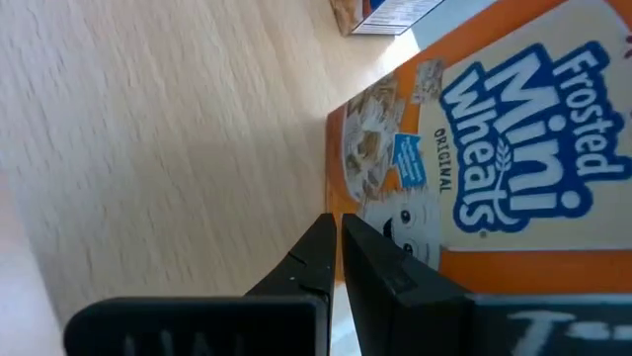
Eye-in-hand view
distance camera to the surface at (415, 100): 0.092m
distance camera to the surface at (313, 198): 0.131m
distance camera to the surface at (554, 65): 0.061m
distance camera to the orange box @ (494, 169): 0.068m
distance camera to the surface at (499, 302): 0.035m
